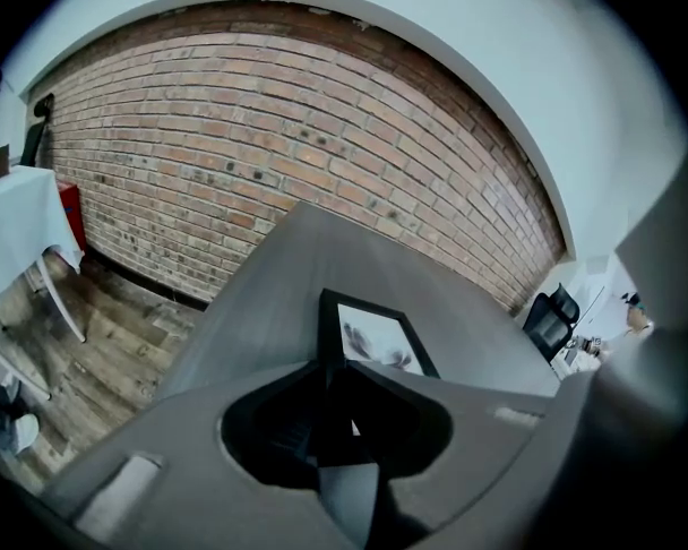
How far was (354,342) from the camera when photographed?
0.142 m

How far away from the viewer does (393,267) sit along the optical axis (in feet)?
1.359

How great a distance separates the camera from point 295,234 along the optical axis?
1.048 feet

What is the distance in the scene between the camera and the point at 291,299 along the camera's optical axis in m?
0.179

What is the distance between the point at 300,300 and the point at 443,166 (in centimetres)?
72.9

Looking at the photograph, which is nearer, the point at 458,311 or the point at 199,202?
the point at 458,311

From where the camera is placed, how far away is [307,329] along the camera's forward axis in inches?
6.10

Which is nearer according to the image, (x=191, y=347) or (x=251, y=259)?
(x=191, y=347)

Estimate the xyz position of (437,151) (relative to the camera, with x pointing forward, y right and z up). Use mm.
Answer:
(524, 354, 468)

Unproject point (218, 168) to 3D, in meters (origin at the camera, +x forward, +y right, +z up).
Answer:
(0.481, -0.452, 0.396)

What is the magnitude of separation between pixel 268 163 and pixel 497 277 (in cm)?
135.2

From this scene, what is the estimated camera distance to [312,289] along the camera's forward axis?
209mm

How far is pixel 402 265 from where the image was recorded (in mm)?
462

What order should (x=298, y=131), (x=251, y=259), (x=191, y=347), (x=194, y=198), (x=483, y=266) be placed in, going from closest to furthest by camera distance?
(x=191, y=347) < (x=251, y=259) < (x=298, y=131) < (x=194, y=198) < (x=483, y=266)

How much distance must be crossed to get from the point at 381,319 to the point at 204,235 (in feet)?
2.623

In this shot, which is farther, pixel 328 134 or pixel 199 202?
pixel 199 202

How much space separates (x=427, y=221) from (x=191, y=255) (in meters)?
1.072

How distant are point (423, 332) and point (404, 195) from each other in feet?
1.808

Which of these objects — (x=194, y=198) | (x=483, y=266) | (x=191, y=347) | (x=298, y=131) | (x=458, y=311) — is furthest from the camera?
(x=483, y=266)

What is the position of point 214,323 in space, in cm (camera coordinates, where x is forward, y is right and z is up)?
(11.5, -10.5, -3.9)

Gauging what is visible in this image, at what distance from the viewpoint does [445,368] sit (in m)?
0.192

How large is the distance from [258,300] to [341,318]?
8.3cm

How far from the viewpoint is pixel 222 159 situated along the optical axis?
18.39 inches
